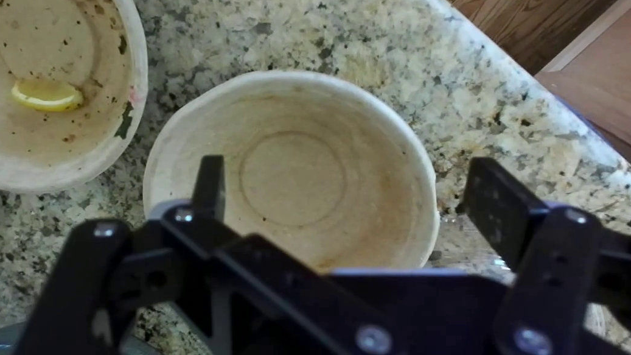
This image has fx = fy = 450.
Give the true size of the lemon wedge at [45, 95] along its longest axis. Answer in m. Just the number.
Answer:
0.056
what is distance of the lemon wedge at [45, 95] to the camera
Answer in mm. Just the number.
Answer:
358
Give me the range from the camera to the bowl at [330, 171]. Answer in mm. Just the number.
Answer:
359
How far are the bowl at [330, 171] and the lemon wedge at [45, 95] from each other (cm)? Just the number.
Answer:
23.6
